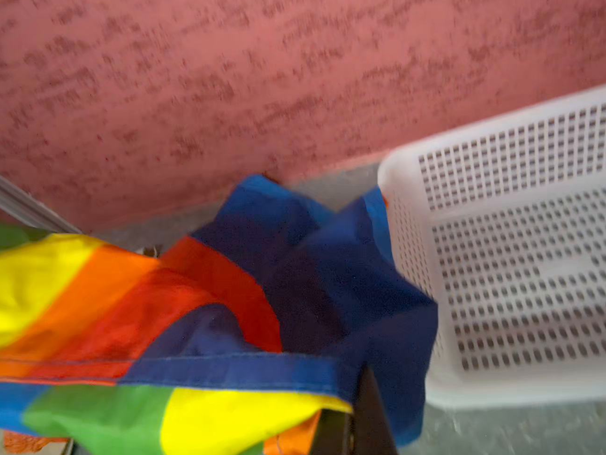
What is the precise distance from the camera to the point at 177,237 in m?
0.663

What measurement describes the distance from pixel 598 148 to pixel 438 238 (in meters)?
0.204

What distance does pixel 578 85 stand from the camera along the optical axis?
0.410 metres

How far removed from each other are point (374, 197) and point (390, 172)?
39 millimetres

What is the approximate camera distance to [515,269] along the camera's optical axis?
0.322m

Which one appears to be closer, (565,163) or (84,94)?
(565,163)

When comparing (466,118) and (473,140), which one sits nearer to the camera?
(473,140)

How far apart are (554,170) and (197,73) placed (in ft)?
1.657

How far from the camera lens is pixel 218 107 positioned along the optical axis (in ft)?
1.741

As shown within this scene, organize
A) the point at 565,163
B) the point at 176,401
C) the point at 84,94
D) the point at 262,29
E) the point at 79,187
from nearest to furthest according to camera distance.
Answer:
the point at 176,401, the point at 565,163, the point at 262,29, the point at 84,94, the point at 79,187

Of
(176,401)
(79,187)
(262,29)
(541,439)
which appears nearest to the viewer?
(176,401)

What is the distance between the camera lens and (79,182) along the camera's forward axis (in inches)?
28.61

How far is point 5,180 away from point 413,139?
0.843 metres

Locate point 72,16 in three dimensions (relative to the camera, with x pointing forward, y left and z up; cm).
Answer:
(45.3, 30.5, 26.7)

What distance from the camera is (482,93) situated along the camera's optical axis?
44.1 centimetres

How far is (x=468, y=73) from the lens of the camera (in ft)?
1.385

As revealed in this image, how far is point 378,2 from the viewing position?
376 mm

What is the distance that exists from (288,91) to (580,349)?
0.469m

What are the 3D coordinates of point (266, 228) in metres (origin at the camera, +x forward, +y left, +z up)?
(0.531, 0.056, 0.000)

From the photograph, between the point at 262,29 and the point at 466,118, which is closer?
the point at 262,29

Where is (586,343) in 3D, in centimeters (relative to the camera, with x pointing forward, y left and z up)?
(26.1, -25.8, -9.9)

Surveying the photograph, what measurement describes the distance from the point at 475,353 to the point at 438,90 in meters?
0.348

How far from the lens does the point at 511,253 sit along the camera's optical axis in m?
0.333
